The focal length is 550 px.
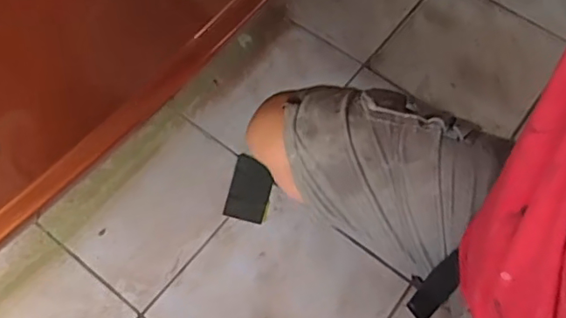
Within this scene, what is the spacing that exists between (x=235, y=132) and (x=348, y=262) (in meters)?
0.311

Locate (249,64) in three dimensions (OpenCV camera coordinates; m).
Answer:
(-0.066, -0.186, 1.070)

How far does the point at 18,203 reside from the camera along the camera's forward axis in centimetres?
51.8

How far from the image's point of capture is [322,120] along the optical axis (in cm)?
66.0

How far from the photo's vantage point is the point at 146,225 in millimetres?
911

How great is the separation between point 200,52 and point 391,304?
18.90 inches

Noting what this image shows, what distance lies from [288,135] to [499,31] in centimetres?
66.3

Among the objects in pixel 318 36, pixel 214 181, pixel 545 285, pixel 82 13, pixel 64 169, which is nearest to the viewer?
pixel 545 285

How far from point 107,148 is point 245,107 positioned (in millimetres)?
454

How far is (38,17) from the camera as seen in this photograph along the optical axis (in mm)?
798

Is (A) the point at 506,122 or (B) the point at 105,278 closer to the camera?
(B) the point at 105,278

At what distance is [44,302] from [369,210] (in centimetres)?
53.7

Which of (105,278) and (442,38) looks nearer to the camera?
(105,278)

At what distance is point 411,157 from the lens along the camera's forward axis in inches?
24.17

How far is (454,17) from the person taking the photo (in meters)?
1.115

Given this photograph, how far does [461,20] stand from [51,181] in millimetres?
882

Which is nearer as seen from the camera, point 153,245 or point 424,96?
point 153,245

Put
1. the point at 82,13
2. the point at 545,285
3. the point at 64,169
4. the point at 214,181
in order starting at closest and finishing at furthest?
the point at 545,285
the point at 64,169
the point at 82,13
the point at 214,181

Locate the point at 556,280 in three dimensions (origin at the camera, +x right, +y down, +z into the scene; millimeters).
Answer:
(172, 77, 343)

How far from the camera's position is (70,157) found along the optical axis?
0.549m

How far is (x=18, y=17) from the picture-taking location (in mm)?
781

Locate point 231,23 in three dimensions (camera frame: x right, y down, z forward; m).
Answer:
(-0.061, -0.158, 0.635)

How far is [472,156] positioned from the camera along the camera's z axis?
606 millimetres
